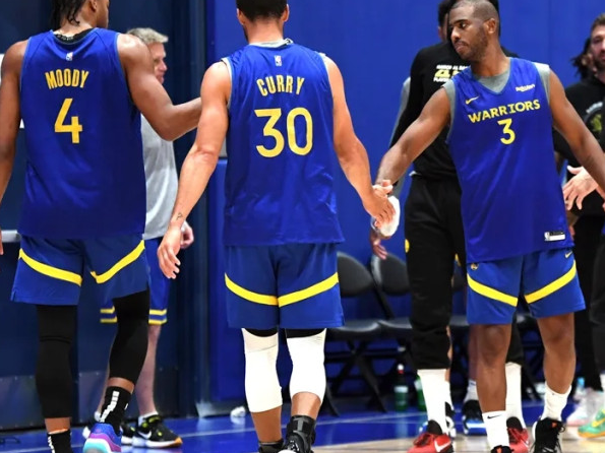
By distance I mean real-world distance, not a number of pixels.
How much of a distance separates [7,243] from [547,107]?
6924 millimetres

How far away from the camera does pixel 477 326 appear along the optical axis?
15.3m

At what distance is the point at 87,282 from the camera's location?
61.8ft

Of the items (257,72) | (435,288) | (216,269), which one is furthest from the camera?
(216,269)

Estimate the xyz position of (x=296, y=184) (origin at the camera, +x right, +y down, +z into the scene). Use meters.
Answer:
(-0.02, -0.15, 10.95)

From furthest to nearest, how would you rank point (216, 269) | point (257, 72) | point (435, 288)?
point (216, 269), point (435, 288), point (257, 72)

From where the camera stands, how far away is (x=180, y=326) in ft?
65.0

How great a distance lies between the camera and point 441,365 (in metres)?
14.6

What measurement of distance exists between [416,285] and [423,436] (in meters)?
0.89

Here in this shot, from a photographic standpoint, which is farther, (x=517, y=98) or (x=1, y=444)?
(x=1, y=444)

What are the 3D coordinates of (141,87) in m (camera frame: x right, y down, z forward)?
(-0.62, -0.54, 11.55)

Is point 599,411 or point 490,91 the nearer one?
point 490,91

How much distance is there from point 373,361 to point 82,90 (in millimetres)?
9660

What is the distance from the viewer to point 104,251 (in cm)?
1162

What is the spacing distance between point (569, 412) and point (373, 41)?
3.24 meters

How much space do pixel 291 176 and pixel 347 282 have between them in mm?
9147

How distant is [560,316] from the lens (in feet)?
39.3

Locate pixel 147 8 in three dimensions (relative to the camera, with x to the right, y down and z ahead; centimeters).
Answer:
(-101, -143, 1966)

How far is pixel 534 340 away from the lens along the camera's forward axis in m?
22.0

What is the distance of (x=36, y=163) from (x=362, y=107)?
30.3ft

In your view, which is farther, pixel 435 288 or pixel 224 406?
pixel 224 406

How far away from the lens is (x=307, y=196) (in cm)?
1097

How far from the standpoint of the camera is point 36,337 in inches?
739
